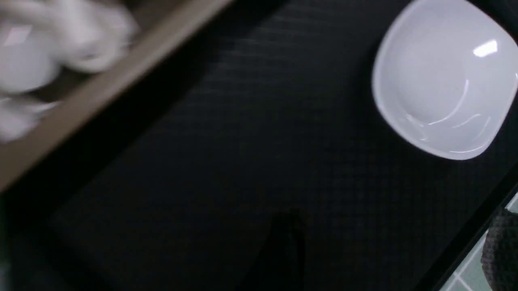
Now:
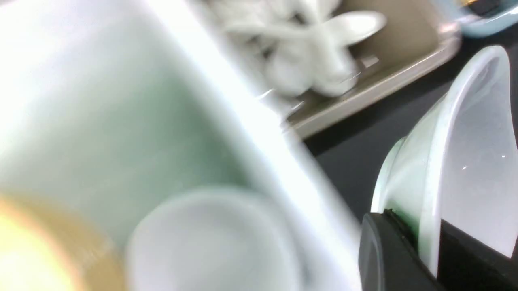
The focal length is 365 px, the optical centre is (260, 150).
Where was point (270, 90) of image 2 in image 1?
out of view
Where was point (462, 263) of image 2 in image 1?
on the gripper
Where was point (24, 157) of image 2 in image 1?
out of view
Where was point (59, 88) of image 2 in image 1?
out of view
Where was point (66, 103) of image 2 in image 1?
out of view
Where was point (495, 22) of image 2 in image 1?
out of view
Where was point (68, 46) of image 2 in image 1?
out of view
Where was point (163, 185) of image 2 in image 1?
out of view
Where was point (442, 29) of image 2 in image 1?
out of view
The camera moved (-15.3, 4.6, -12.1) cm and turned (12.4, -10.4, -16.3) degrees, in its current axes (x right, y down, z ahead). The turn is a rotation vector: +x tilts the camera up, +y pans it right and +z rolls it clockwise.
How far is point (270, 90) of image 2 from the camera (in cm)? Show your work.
In image 1: out of view, so can't triangulate
Estimated depth ≈ 39.4 cm
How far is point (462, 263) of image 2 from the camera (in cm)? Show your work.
In image 1: it moves with the camera, so can't triangulate
Estimated depth ≈ 8.7 cm
